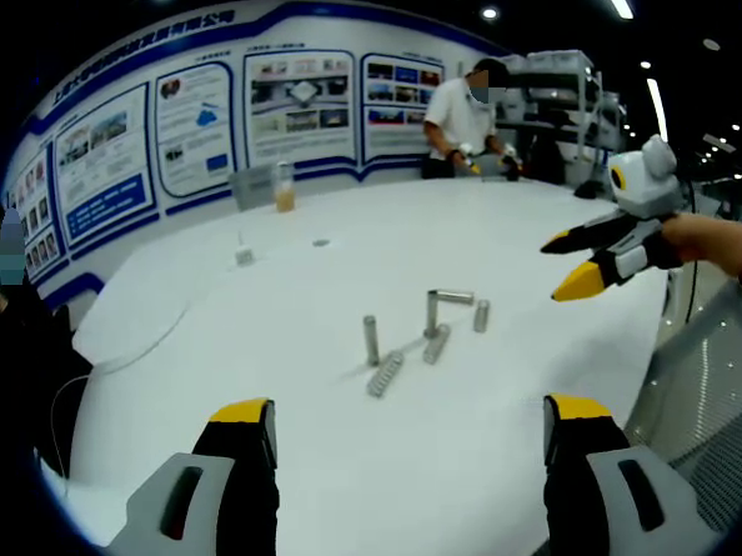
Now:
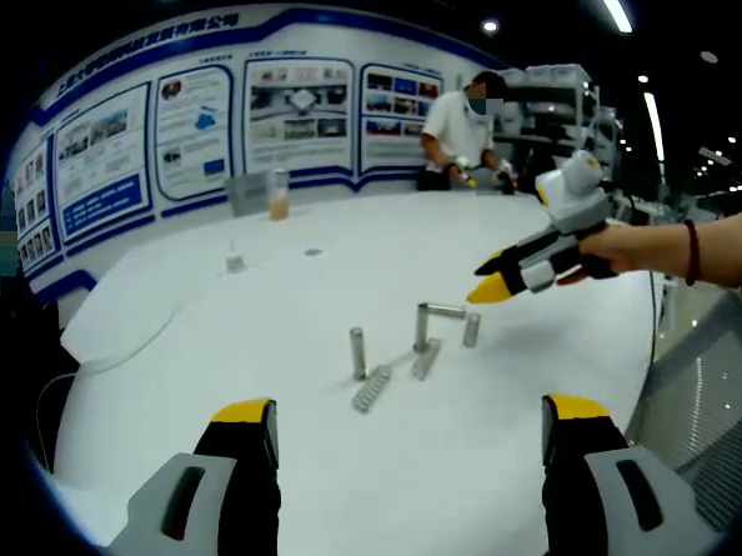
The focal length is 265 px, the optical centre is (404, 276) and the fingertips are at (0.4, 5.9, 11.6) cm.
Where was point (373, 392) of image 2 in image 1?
[386, 378]
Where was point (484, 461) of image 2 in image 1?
[492, 445]
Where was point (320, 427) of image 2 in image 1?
[334, 414]
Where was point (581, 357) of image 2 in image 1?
[588, 342]
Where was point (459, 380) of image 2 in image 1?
[468, 365]
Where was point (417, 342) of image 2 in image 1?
[428, 328]
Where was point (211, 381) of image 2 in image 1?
[222, 376]
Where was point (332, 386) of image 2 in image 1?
[346, 374]
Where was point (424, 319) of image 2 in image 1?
[433, 305]
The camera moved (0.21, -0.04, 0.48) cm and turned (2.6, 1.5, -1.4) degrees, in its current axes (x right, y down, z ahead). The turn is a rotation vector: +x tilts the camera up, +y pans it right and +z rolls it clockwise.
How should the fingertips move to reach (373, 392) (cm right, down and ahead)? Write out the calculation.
In image 1: (386, 378)
Lens distortion: small
Corrected for the turn = (386, 378) rotated by (-2.6, -1.5, 1.4) degrees = (376, 392)
Shift in x = 376 - 373 = 3 px, too small to triangulate
Depth by eye ~ 23.3 cm
Right of the camera ~ -2.9 cm
Down from the camera ~ 11.1 cm
Offset = (right, down, depth) - fingertips = (-2.9, 11.1, 23.3) - (0.4, 5.9, 11.6) = (-3.3, 5.2, 11.7) cm
Between the fingers? no
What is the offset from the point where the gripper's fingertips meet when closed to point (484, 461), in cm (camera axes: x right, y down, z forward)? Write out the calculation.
In image 1: (492, 445)
Lens distortion: too large to triangulate
Depth by eye ~ 16.6 cm
Right of the camera ~ 6.3 cm
Down from the camera ~ 14.7 cm
Offset = (right, down, depth) - fingertips = (6.3, 14.7, 16.6) - (0.4, 5.9, 11.6) = (5.9, 8.8, 5.0) cm
Between the fingers? no
